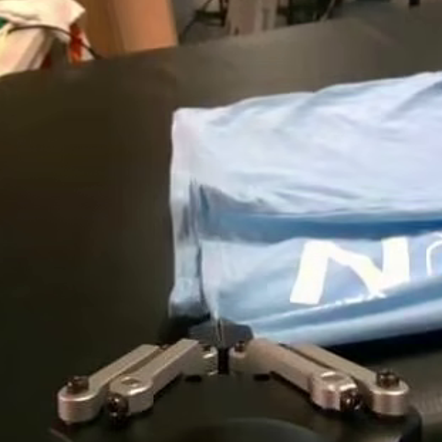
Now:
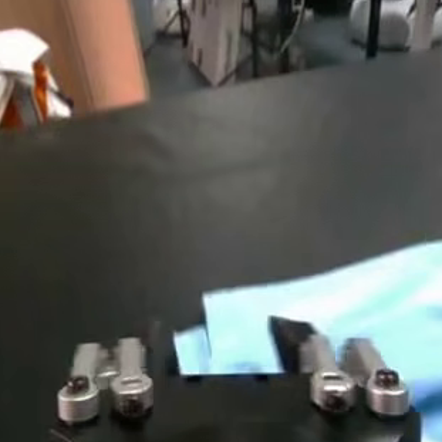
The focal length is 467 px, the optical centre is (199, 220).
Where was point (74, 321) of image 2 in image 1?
[84, 202]
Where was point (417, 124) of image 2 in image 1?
[408, 63]
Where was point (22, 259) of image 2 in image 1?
[45, 160]
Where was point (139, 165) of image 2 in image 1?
[153, 95]
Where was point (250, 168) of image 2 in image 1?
[249, 96]
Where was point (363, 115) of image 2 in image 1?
[360, 56]
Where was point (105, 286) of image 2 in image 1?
[112, 178]
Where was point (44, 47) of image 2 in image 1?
[81, 10]
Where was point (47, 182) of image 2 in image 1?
[72, 107]
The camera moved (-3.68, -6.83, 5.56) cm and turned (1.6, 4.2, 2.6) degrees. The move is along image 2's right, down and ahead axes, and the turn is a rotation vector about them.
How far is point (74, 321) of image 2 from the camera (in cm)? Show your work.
Match in image 1: (84, 202)
Lens distortion: small
Corrected for the turn = (84, 202) rotated by (-1.6, -4.2, -2.6) degrees = (47, 221)
Parallax in y = 221 - 321 = -100 px
Pixels from centre = 221 - 220 = 1 px
Depth = (focal length · move down - pixels from centre · move ahead) / parallax = (467 · (-6.83) - 1 · 5.56) / (-100) = (-3189.61 - 5.56) / (-100) = -3195.17 / (-100) = 32.0 cm
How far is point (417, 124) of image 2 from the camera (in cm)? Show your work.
Match in image 1: (408, 63)
Lens distortion: small
Corrected for the turn = (408, 63) rotated by (-1.6, -4.2, -2.6) degrees = (360, 73)
Parallax in x = 360 - 417 = -57 px
Pixels from centre = 360 - 199 = 161 px
Depth = (focal length · move right - pixels from centre · move ahead) / parallax = (467 · (-3.68) - 161 · 5.56) / (-57) = (-1718.56 - 895.16) / (-57) = -2613.72 / (-57) = 45.9 cm
